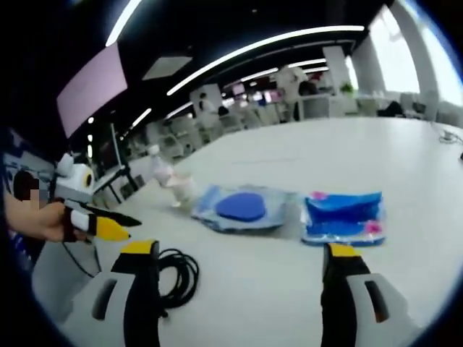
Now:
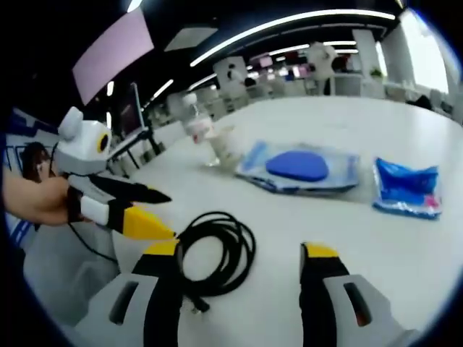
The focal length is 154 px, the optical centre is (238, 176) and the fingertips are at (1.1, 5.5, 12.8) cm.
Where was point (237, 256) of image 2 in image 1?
[187, 278]
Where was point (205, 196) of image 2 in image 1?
[168, 235]
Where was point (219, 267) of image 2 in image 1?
[176, 285]
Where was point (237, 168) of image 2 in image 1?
[193, 211]
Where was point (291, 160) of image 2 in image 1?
[235, 202]
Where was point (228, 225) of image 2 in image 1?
[181, 259]
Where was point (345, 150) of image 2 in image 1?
[287, 187]
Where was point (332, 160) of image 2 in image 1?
[270, 199]
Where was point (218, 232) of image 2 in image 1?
[175, 263]
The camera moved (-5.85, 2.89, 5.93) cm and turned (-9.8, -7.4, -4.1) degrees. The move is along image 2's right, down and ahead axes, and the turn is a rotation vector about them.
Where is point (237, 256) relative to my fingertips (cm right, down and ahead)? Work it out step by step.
Same point in image 1: (187, 278)
Lens distortion: too large to triangulate
Depth by eye ≈ 14.3 cm
Right of the camera ≈ -0.1 cm
Down from the camera ≈ 8.3 cm
From the fingertips = (right, down, depth) - fingertips = (-0.1, 8.3, 14.3) - (1.1, 5.5, 12.8) = (-1.2, 2.8, 1.5) cm
Would the fingertips close on that exact spot? no
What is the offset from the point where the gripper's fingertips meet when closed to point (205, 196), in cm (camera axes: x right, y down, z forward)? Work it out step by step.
Same point in image 1: (168, 235)
Lens distortion: too large to triangulate
Depth by eye ≈ 26.8 cm
Right of the camera ≈ -6.0 cm
Down from the camera ≈ 3.6 cm
From the fingertips = (right, down, depth) - fingertips = (-6.0, 3.6, 26.8) - (1.1, 5.5, 12.8) = (-7.1, -1.9, 14.0) cm
Would the fingertips close on that exact spot? no
